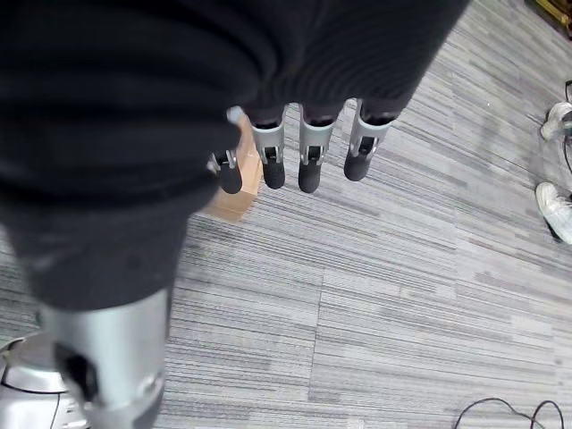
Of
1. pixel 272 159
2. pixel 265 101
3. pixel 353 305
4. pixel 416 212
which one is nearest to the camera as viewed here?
pixel 265 101

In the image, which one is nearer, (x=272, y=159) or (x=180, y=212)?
(x=180, y=212)

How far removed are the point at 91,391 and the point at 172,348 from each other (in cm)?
45.4

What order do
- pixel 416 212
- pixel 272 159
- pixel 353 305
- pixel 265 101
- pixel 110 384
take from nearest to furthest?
pixel 265 101, pixel 110 384, pixel 272 159, pixel 353 305, pixel 416 212

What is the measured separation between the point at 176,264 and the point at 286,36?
9.1 centimetres

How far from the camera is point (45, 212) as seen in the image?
0.082m

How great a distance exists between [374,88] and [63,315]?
132 millimetres

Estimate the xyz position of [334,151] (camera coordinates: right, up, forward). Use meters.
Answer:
(0.178, 0.217, 0.792)

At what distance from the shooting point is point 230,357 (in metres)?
0.563

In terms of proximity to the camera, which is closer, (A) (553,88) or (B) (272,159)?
(B) (272,159)

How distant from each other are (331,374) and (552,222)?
0.980 metres

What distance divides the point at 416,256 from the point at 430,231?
0.100m

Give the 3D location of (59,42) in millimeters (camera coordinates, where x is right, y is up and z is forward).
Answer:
(-49, 43, 64)

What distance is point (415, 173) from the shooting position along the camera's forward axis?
869 millimetres

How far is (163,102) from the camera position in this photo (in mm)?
54

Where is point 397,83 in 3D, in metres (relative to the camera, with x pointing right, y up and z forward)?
(0.035, 0.041, 0.079)

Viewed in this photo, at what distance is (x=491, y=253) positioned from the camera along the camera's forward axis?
88.6 cm

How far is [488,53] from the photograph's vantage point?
1.050 meters

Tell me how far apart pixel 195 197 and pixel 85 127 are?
36mm

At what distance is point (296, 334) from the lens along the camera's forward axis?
61.9cm

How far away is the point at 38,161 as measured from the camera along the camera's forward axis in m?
0.077

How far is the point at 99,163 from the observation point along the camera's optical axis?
7.8 cm

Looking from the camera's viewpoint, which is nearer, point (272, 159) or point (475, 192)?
point (272, 159)
